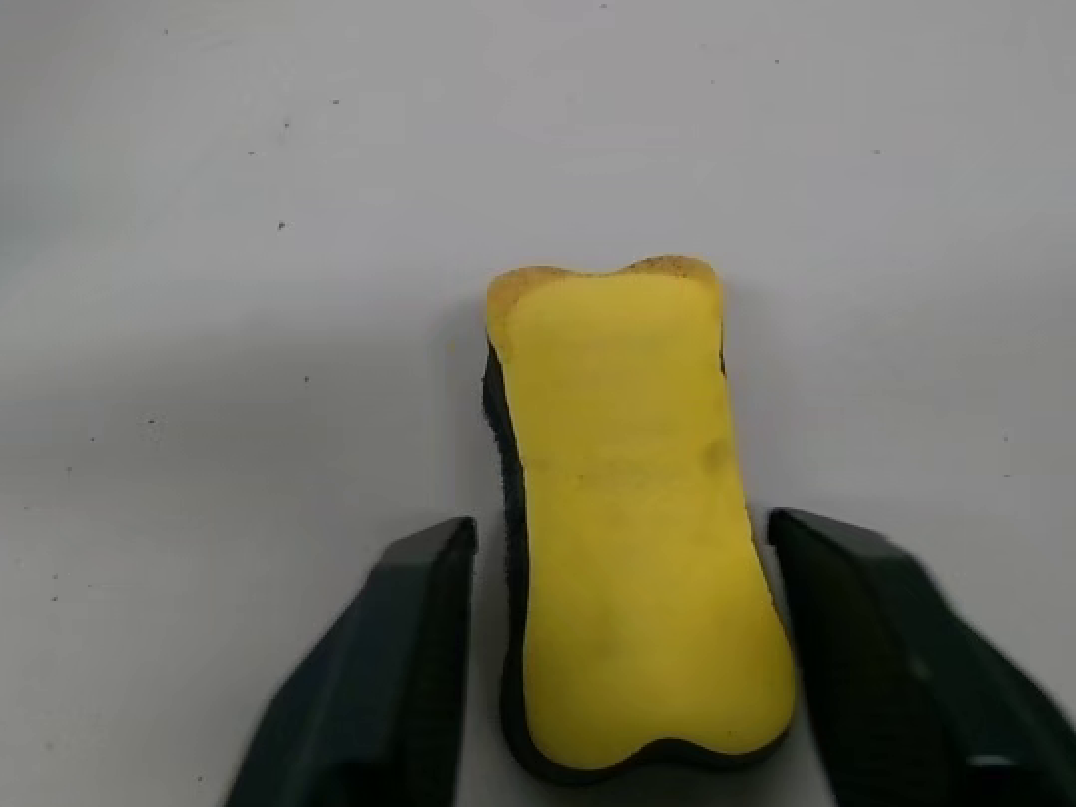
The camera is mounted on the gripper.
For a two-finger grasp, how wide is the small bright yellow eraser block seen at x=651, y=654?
3.1 cm
